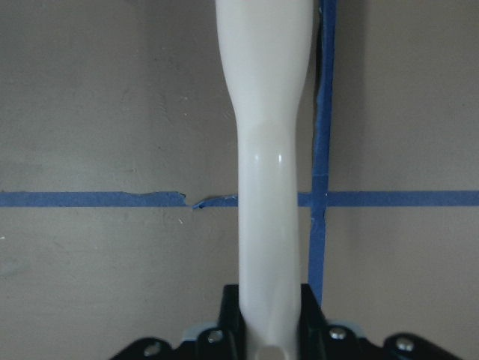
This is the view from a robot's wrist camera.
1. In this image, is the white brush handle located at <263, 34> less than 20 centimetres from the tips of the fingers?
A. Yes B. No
A.
